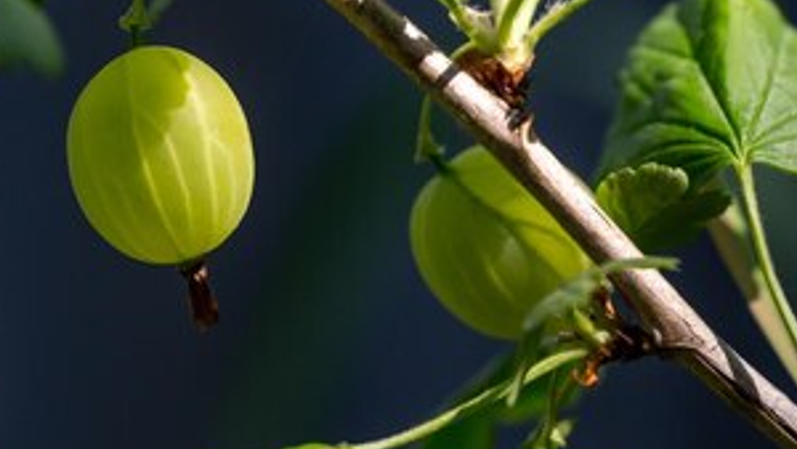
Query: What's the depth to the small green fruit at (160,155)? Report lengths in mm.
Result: The z-distance from the camera to the small green fruit at (160,155) is 271 mm.
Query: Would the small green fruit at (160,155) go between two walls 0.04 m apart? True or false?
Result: true
